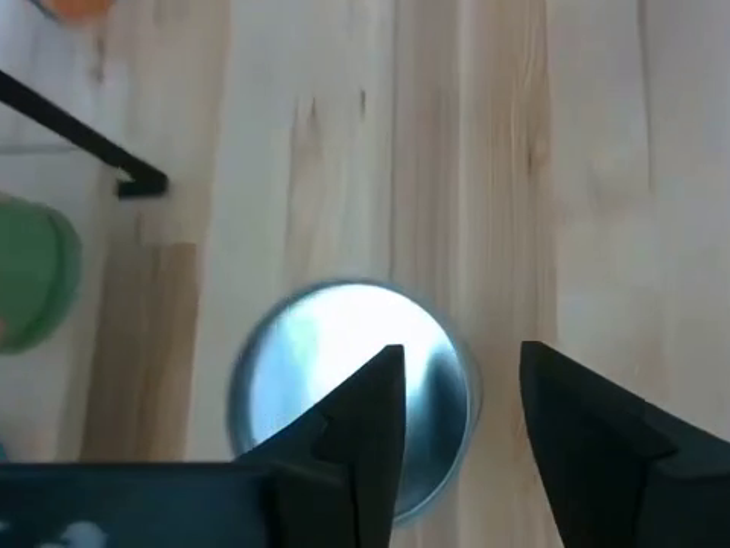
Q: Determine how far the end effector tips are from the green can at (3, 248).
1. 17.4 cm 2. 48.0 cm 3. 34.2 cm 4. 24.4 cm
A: 1.
